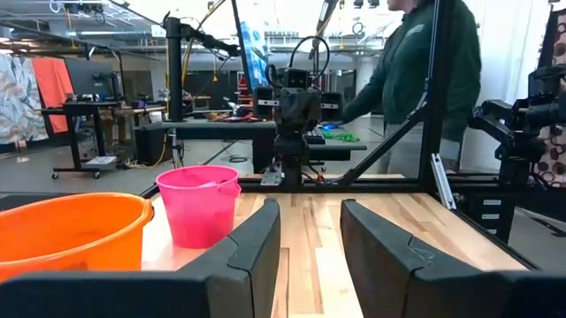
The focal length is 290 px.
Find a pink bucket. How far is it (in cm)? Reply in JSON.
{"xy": [199, 188], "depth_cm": 45.3}
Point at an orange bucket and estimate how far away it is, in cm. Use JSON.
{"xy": [73, 232], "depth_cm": 35.7}
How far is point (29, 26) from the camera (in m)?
4.554
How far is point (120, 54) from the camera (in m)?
4.972
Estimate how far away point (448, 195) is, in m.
0.676
